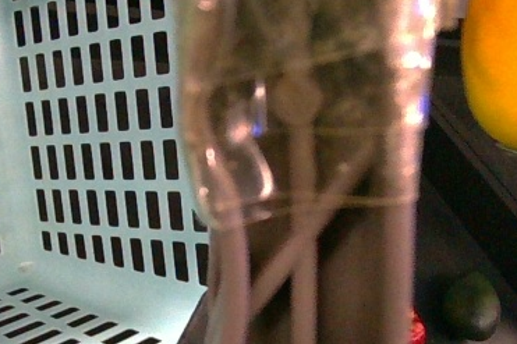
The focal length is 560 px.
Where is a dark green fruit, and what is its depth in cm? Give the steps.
Location: (473, 307)
Endpoints: (445, 322), (498, 295)
Size in pixels = √((498 − 445)² + (322 − 295)²) = 59 px
Physical size ≈ 7.5 cm
Depth = focal length × physical size ÷ size in pixels = 560 × 7.5 ÷ 59 = 71.2 cm
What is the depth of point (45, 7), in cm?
30.1
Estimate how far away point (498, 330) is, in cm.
72.9
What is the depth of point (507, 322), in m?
0.744
